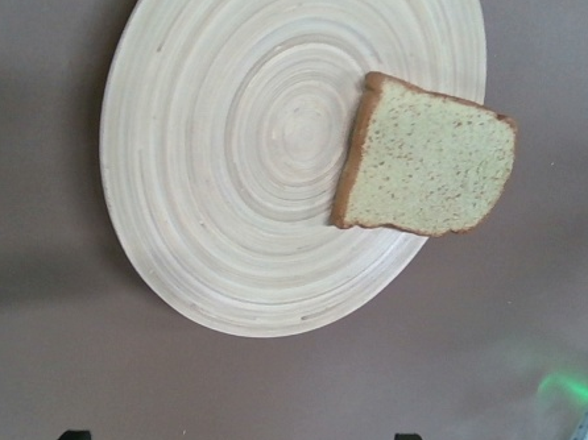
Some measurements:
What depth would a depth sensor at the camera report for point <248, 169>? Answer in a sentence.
Point <248, 169> sits about 35.2 cm away.
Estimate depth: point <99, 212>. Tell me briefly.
31.6 cm.
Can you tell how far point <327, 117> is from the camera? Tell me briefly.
Depth: 37.6 cm.
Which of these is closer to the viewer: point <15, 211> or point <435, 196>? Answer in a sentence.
That would be point <15, 211>.
